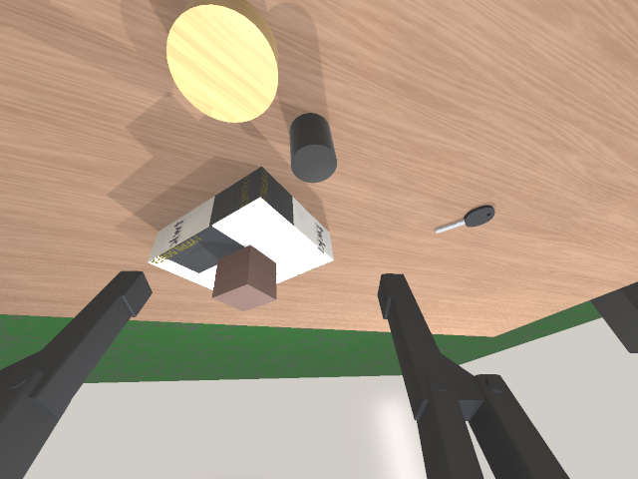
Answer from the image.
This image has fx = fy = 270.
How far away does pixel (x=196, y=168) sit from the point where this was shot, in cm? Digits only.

19.1

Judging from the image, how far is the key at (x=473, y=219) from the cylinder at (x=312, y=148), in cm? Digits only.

19.5

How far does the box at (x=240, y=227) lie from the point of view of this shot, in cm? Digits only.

19.5

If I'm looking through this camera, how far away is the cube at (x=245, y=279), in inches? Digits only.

7.7

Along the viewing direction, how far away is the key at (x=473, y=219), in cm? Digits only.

26.3

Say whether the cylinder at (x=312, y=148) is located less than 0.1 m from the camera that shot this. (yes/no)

No.

